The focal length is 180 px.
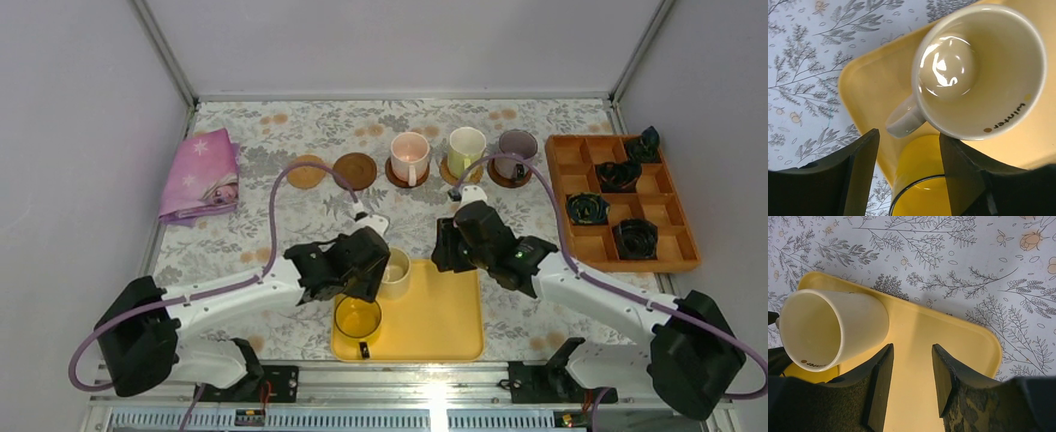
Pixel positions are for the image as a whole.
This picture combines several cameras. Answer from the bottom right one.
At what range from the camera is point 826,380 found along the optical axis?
10.19 inches

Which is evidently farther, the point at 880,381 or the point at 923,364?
the point at 923,364

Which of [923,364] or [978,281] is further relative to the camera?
[923,364]

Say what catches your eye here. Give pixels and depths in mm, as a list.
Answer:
- cream cup (826, 328): 218 mm
- tray (948, 346): 224 mm

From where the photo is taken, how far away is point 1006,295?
0.200 m

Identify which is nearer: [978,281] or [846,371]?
[978,281]

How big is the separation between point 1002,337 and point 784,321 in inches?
9.43

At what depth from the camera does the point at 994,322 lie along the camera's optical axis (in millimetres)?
207

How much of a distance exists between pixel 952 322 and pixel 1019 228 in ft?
0.413

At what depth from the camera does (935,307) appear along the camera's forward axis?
0.741ft

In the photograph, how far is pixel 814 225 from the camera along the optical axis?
26.7 cm

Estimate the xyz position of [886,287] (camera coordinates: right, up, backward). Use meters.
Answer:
(-0.037, 0.053, -0.243)

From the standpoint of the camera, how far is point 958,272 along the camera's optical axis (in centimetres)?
21.3

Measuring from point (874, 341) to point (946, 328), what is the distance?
9.1 centimetres

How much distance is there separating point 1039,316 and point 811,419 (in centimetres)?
22.6

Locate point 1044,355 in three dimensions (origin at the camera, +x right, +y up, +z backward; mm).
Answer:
(147, -33, -195)

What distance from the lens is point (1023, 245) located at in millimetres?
190

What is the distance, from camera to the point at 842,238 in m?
0.255
